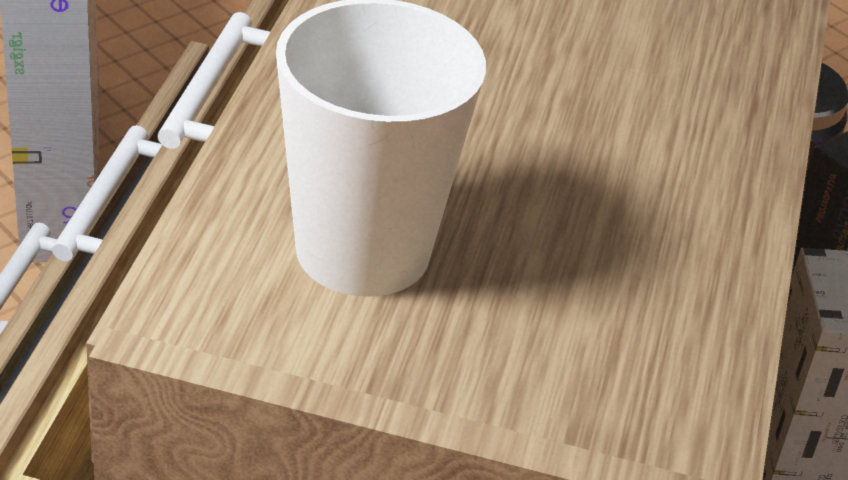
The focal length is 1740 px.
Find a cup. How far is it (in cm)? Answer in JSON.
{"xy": [367, 161], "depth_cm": 60.3}
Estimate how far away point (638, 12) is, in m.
0.823
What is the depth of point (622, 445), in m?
0.612
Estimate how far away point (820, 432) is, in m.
1.002
